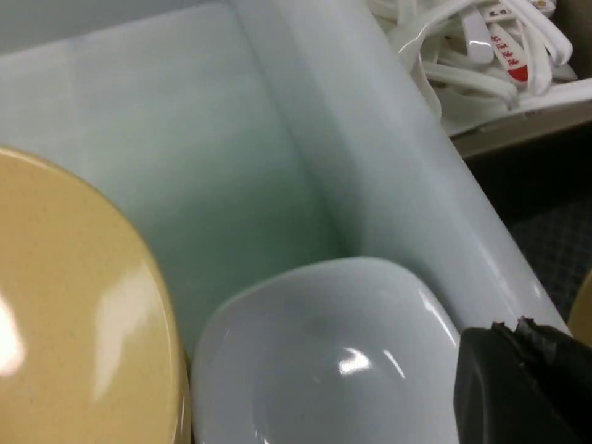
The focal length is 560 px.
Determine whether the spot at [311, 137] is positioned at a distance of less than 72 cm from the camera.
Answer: yes
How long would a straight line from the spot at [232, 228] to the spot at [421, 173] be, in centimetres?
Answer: about 18.0 cm
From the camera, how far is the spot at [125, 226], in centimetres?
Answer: about 20.1 cm
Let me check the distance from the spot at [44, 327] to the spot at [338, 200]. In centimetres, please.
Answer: about 21.3 cm
